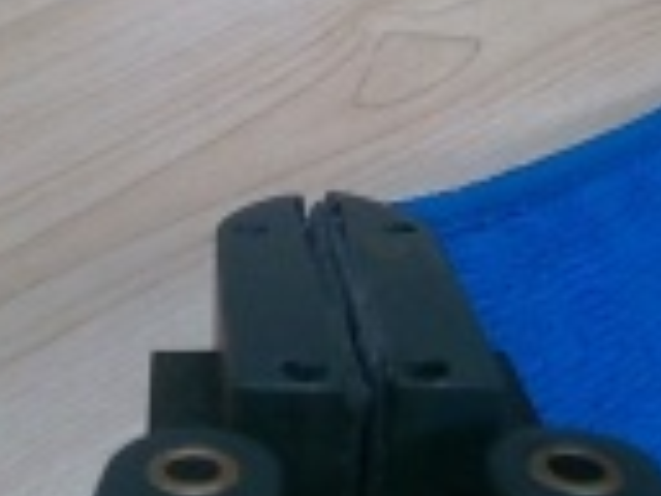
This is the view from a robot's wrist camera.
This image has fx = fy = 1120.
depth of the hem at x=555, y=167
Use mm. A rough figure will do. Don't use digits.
two hundred eighteen millimetres

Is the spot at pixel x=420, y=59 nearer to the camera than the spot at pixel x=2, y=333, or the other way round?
the spot at pixel x=2, y=333

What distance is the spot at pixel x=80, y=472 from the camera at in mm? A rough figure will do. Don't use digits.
one hundred seventy-six millimetres

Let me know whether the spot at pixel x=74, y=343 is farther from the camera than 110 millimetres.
yes

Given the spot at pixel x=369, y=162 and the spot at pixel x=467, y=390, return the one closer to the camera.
the spot at pixel x=467, y=390

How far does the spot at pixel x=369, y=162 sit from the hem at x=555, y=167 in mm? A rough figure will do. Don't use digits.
thirty-five millimetres

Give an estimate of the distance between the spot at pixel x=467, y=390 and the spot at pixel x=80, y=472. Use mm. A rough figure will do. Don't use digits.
one hundred nine millimetres

